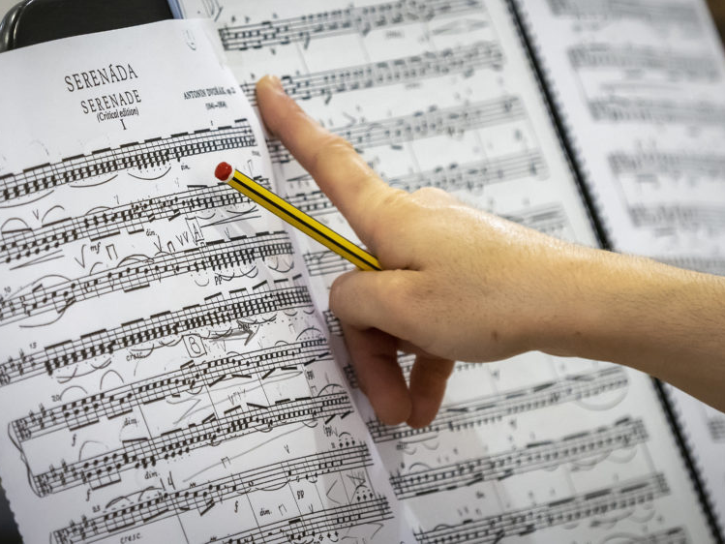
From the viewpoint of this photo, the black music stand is 0.50 m away.
